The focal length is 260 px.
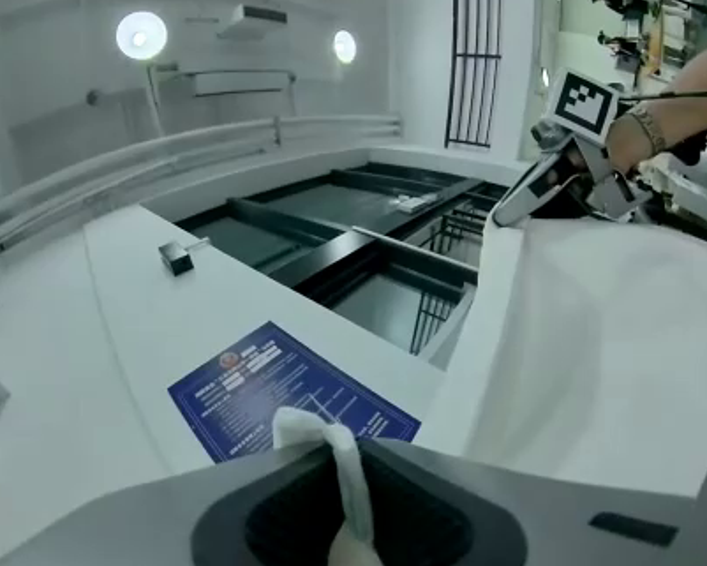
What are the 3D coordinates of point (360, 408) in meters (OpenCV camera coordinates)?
(0.014, 0.235, 0.467)

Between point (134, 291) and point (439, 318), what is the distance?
4.427 feet

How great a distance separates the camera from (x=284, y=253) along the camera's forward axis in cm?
204.2

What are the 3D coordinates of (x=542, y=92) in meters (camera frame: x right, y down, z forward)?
(3.255, -3.385, 3.615)

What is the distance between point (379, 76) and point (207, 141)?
152.47 inches

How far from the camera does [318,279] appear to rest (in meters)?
1.40

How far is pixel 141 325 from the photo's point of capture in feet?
2.19

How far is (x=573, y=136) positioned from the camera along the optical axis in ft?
0.69

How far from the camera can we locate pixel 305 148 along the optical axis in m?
3.74

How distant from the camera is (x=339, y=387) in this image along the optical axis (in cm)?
50.7

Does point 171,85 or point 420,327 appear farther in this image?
point 171,85

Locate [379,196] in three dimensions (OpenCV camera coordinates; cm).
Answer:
(33.5, -110.4, 334.4)

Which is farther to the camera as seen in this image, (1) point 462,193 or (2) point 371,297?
(1) point 462,193

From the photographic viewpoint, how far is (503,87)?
12.014ft

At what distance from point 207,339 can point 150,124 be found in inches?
133.63

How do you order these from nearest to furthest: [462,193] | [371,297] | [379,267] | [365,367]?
[365,367]
[371,297]
[379,267]
[462,193]

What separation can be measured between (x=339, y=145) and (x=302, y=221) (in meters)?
2.72

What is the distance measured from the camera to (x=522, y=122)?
370.1cm

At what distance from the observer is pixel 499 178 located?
3.35 metres

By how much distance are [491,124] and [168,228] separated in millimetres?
5034

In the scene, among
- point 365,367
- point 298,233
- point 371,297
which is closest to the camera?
point 365,367

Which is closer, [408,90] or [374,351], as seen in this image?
[374,351]

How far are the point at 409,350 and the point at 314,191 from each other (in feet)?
9.81
